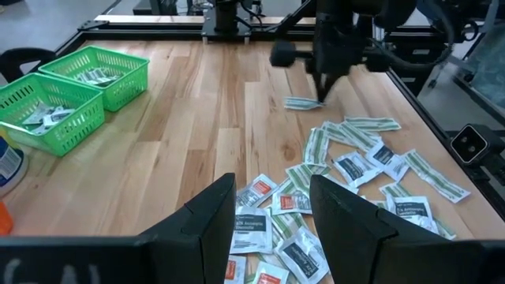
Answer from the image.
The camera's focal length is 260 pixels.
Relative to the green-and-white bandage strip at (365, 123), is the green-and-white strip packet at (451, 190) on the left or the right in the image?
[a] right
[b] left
[a] right
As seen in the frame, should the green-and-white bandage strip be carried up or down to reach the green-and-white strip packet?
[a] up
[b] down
[b] down
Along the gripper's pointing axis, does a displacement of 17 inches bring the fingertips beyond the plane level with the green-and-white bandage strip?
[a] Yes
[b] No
[a] Yes
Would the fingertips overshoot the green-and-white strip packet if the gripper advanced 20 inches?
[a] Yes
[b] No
[a] Yes
